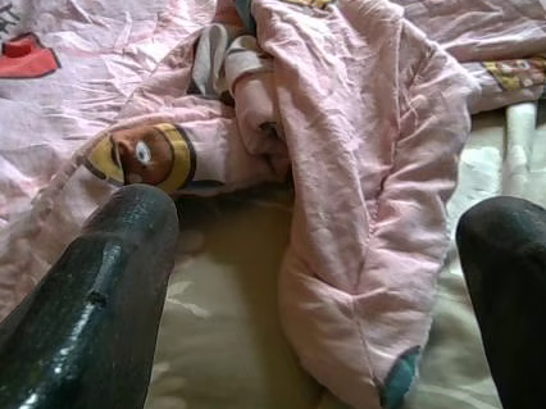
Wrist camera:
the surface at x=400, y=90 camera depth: 353 mm
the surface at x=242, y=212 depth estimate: 369 mm
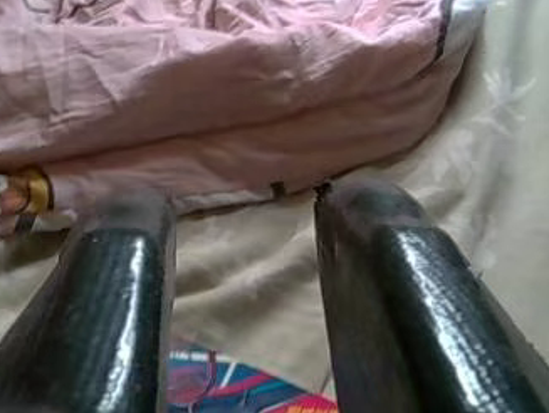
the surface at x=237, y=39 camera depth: 474 mm
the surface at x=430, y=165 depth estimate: 519 mm
